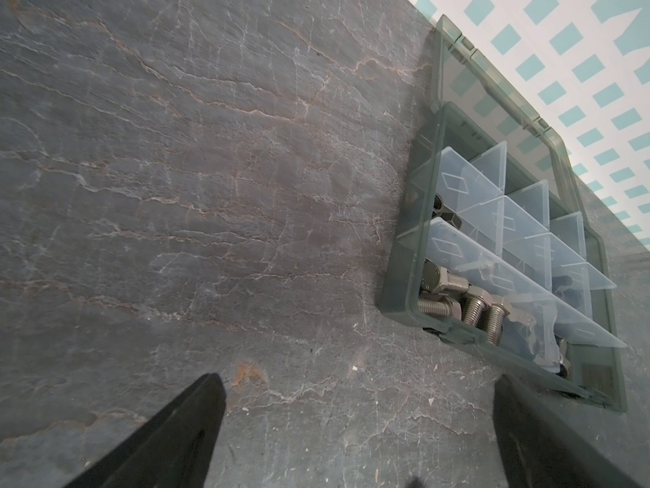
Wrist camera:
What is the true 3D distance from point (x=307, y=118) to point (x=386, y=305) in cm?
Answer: 16.0 centimetres
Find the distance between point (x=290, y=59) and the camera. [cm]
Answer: 24.2 centimetres
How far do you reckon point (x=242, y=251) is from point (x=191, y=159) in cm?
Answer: 6.6 centimetres
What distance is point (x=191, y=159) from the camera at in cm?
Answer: 18.9 centimetres
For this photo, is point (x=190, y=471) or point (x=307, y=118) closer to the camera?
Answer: Point (x=190, y=471)
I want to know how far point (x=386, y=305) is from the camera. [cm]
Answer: 20.7 centimetres
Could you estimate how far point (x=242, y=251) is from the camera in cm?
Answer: 18.8 centimetres
